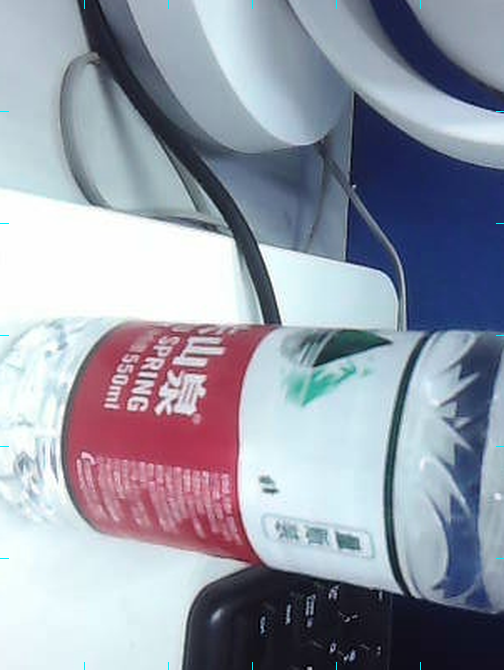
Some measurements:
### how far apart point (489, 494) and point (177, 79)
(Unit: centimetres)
Roughly 24.4 cm

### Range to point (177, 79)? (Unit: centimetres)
Roughly 33.1 cm

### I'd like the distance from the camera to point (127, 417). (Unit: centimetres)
Roughly 18.9 cm

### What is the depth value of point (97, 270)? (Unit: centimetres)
Roughly 25.7 cm

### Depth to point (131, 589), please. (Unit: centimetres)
Roughly 28.1 cm

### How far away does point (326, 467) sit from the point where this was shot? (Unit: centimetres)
Roughly 16.2 cm

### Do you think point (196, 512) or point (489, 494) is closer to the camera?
Point (489, 494)

